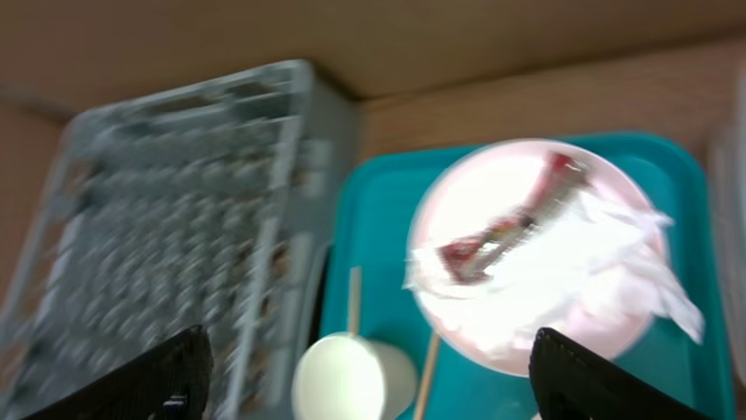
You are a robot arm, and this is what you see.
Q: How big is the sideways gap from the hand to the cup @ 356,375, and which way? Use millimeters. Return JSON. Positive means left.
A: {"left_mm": 10}
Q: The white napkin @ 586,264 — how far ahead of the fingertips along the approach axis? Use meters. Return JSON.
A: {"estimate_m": 0.170}
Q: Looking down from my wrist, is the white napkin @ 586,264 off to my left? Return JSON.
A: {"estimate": false}
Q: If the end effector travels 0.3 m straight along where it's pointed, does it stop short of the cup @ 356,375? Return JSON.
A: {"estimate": false}
